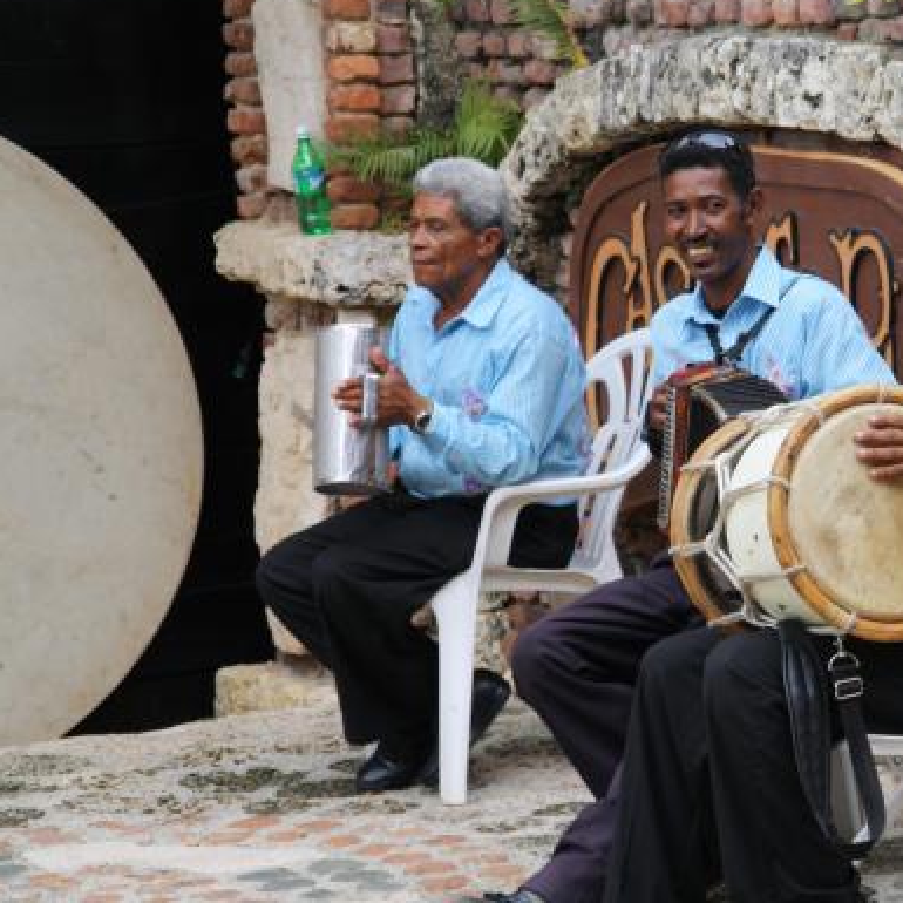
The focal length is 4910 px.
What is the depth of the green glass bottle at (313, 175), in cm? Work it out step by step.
Opposite edges: (304, 127), (316, 235)
Actual span ≈ 28.4 cm
Span in pixels = √((316 - 304)² + (235 - 127)²) = 109 px
Distance = focal length × actual span / span in pixels = 4910 × 28.4 / 109 = 1279.3 cm
